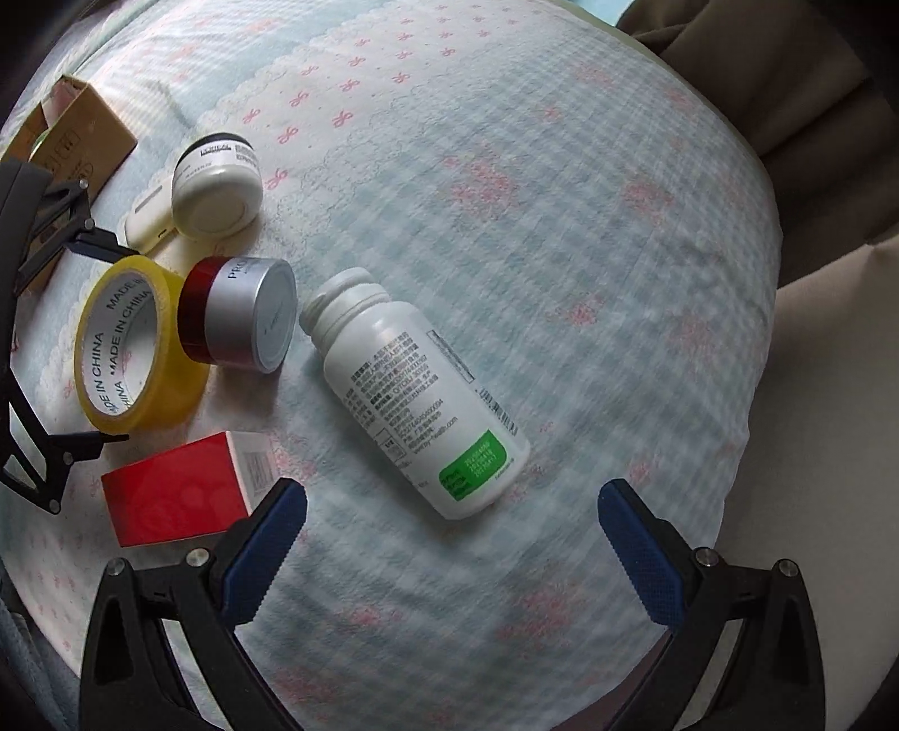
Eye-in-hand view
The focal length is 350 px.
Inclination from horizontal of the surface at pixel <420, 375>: 12°
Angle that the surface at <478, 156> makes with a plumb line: 90°
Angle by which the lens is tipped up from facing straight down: 10°
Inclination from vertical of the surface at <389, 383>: 79°
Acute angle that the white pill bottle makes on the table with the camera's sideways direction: 49°
